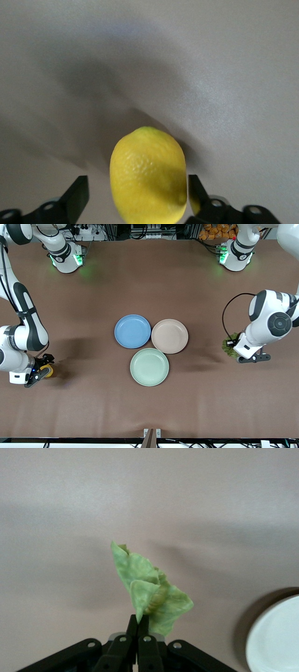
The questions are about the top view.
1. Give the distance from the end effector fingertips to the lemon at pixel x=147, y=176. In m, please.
0.047 m away.
